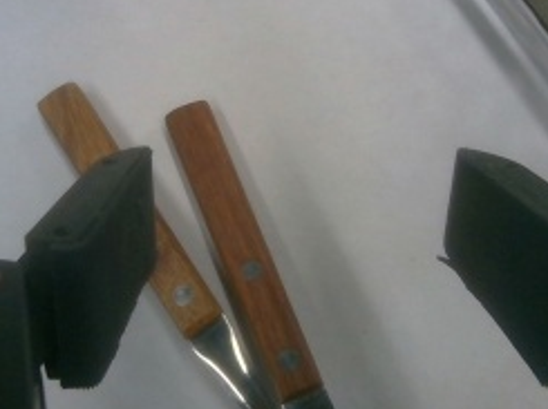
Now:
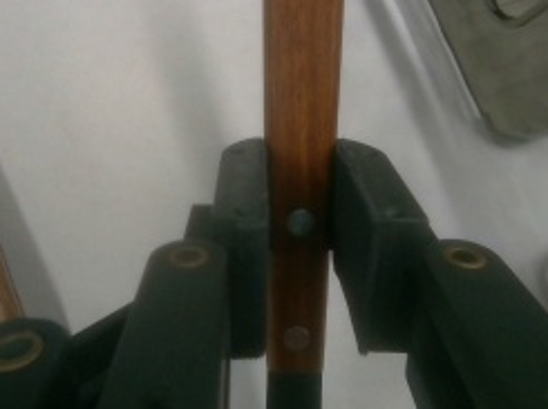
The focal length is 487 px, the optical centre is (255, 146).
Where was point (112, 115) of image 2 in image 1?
[242, 133]
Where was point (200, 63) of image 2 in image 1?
[316, 80]
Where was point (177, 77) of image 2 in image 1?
[297, 94]
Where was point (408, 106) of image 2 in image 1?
[521, 97]
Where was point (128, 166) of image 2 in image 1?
[262, 178]
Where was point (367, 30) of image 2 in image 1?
[468, 33]
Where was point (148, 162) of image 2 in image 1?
[280, 172]
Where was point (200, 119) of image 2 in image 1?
[323, 129]
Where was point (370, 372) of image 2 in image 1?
hidden
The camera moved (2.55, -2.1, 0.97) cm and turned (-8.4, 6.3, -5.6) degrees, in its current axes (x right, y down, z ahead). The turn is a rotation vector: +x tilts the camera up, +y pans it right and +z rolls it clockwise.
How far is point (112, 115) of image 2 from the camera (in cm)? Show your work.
In image 1: (242, 133)
Lens distortion: small
Corrected for the turn = (242, 133) rotated by (8.4, -6.3, 5.6) degrees = (192, 56)
Shift in x = 192 - 112 = 80 px
Pixels from centre = 192 - 255 = -63 px
Depth = (focal length · move right - pixels from centre · move ahead) / shift = (487 · 2.55 - (-63) · 0.97) / 80 = (1241.85 - (-61.11)) / 80 = 1302.96 / 80 = 16.3 cm
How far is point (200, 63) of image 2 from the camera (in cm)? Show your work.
In image 1: (316, 80)
Lens distortion: small
Corrected for the turn = (316, 80) rotated by (8.4, -6.3, 5.6) degrees = (273, 10)
Shift in x = 273 - 200 = 73 px
Pixels from centre = 273 - 255 = 18 px
Depth = (focal length · move right - pixels from centre · move ahead) / shift = (487 · 2.55 - 18 · 0.97) / 73 = (1241.85 - 17.46) / 73 = 1224.39 / 73 = 16.8 cm
